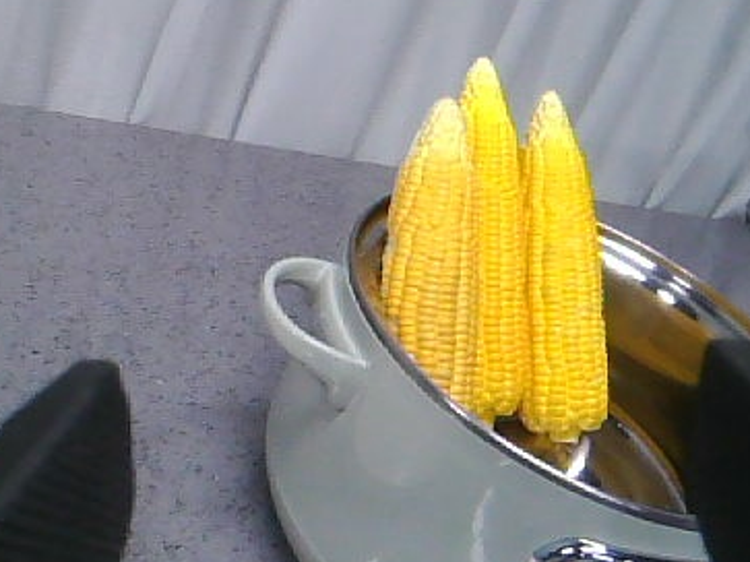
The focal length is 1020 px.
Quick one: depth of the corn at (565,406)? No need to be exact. around 19 inches
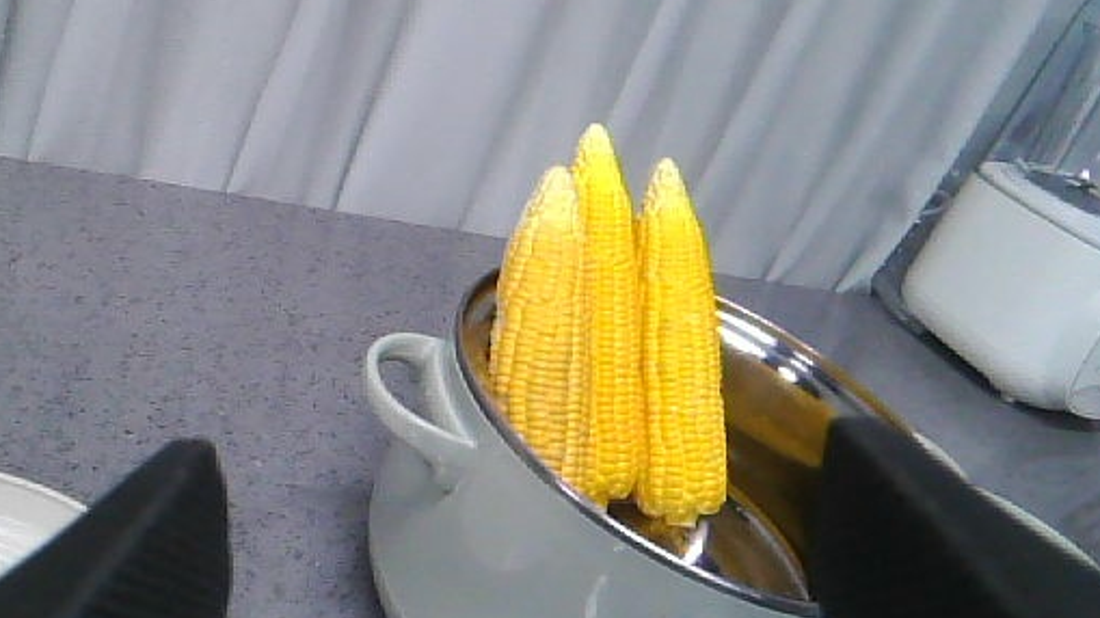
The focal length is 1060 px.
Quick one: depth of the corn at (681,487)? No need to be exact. around 19 inches
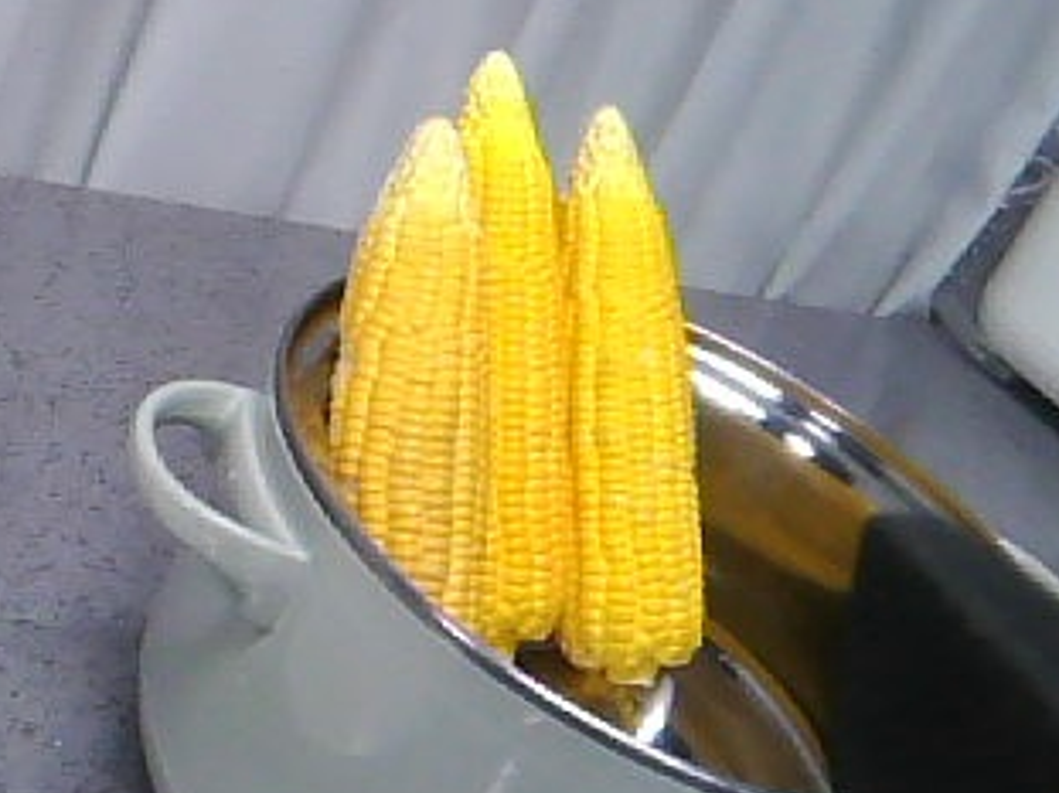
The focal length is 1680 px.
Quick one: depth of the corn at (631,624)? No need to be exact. around 19 inches
